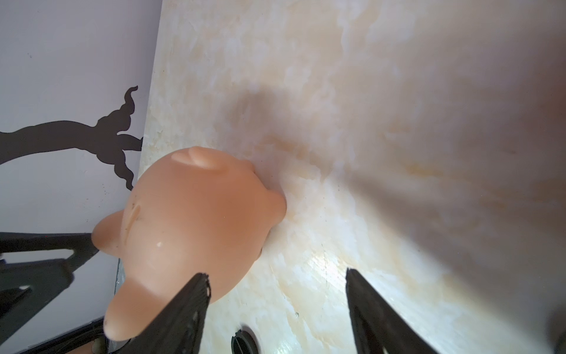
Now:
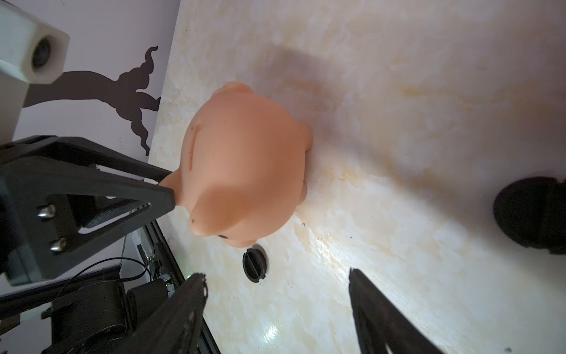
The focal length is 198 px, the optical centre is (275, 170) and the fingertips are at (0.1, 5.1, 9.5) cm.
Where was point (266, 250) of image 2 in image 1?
[256, 335]
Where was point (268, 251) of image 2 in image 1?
[259, 338]
